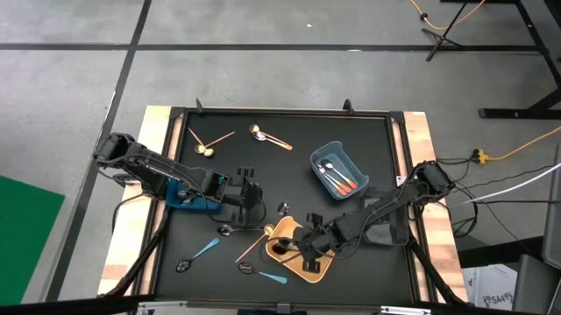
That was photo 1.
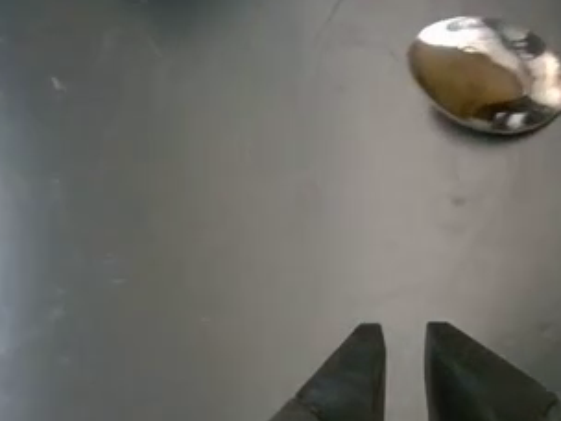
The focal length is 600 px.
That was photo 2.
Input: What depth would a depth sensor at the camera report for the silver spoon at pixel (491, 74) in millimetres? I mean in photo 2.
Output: Roughly 187 mm.
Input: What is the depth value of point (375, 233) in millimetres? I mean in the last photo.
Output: Roughly 216 mm.
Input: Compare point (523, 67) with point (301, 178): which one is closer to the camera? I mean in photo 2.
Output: Point (523, 67).
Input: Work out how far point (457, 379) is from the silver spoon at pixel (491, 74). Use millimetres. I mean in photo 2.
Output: Roughly 135 mm.
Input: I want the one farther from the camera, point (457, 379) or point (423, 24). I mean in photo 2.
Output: Point (423, 24).
